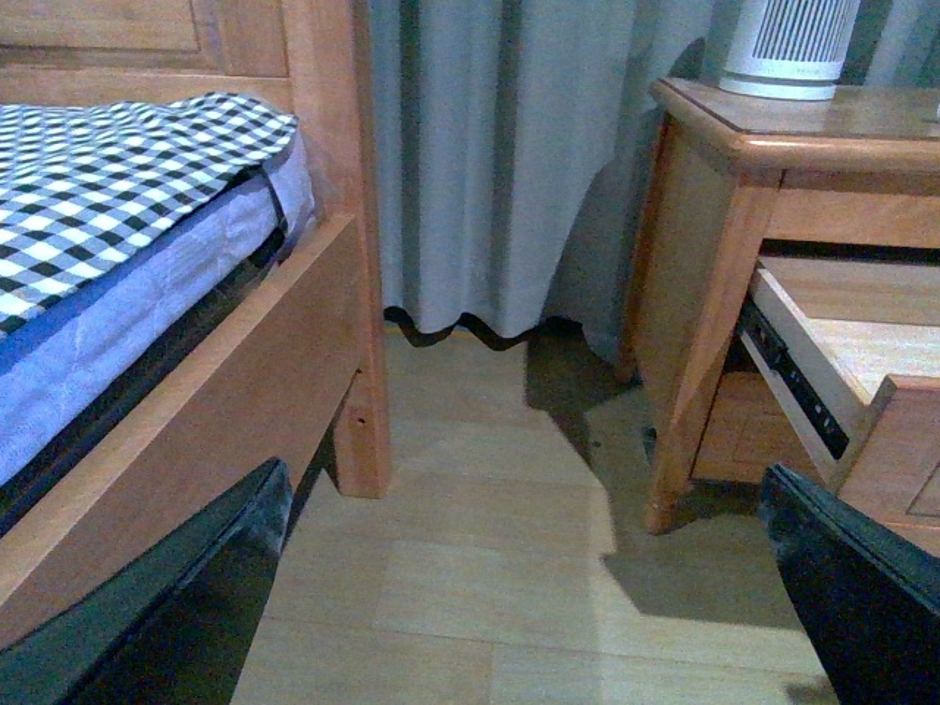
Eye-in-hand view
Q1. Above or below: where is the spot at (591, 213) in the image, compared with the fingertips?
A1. above

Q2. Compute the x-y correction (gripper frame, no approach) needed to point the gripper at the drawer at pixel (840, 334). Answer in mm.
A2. right: 278 millimeters / down: 137 millimeters

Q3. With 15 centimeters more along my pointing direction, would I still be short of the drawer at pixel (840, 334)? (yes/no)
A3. yes

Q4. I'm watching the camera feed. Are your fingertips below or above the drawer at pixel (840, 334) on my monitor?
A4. below

